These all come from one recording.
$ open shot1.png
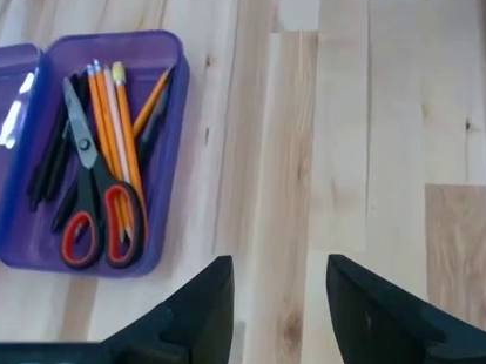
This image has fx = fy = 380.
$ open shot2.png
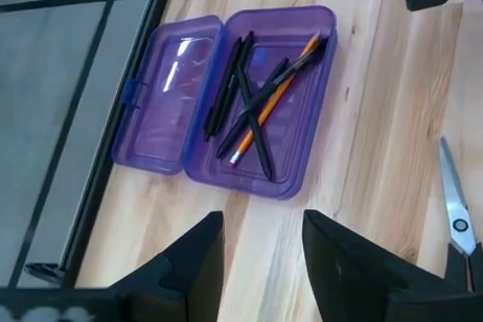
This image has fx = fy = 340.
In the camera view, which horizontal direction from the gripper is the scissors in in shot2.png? right
